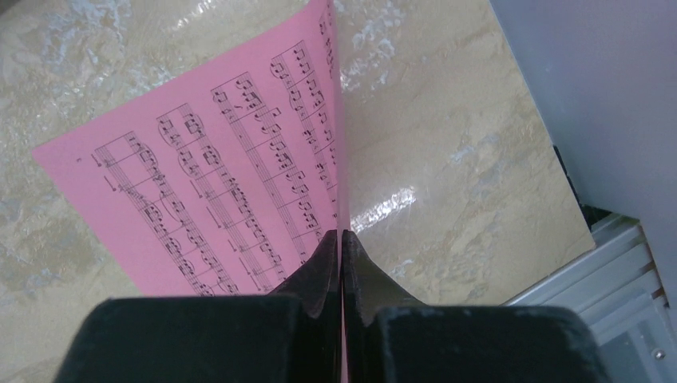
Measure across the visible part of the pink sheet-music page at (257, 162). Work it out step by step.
Physical size ≈ 19.1 cm
Endpoints: (104, 245), (342, 117)
Apparent size = √((342 − 104)² + (245 − 117)²) = 270 px
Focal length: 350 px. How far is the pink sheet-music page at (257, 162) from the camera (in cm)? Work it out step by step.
Depth = focal length × physical size / apparent size = 350 × 19.1 / 270 = 24.8 cm
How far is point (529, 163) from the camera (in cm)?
26.7
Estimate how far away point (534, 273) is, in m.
0.291
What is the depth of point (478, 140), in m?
0.258
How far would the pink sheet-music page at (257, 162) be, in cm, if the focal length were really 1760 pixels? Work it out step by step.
Depth = focal length × physical size / apparent size = 1760 × 19.1 / 270 = 124.5 cm
